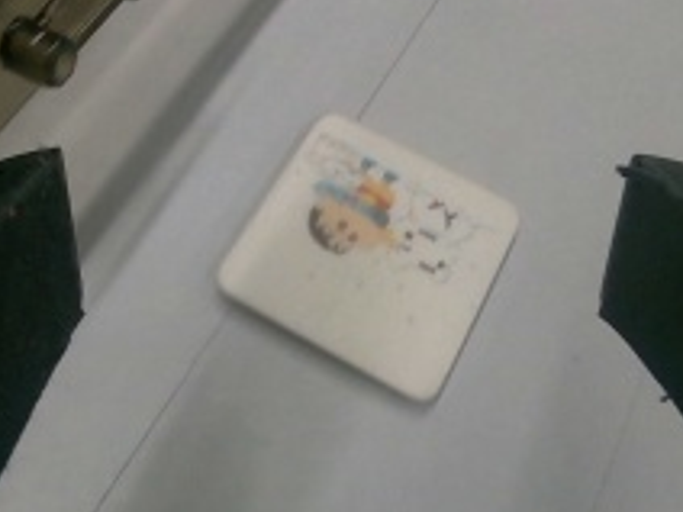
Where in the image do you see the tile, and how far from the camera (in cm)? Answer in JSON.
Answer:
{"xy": [365, 252], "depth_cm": 16.8}

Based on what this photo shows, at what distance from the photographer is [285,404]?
15.7cm

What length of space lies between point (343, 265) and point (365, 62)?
65mm

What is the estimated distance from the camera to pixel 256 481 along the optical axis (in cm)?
14.9

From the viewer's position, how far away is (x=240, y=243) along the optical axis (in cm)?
16.8

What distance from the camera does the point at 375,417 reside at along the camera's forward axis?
0.158 metres

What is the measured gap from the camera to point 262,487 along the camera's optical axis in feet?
0.490

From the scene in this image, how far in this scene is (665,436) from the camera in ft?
0.542

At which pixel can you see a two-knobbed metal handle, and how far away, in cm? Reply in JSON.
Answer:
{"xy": [78, 11], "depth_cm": 12.9}

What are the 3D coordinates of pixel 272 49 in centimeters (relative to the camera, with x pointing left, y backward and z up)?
(2.0, -19.6, 5.8)

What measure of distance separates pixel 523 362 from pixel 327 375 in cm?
4.7

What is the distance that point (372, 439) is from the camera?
15.6cm

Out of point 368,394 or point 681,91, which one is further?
point 681,91

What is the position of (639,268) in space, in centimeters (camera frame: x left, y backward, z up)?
(-4.0, -9.6, -0.2)

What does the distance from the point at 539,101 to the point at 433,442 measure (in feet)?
0.332

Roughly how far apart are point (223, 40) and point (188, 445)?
112mm

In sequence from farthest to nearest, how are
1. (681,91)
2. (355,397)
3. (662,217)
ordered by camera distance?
1. (681,91)
2. (355,397)
3. (662,217)

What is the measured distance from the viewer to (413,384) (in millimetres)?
158

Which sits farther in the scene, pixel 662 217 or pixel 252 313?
pixel 252 313
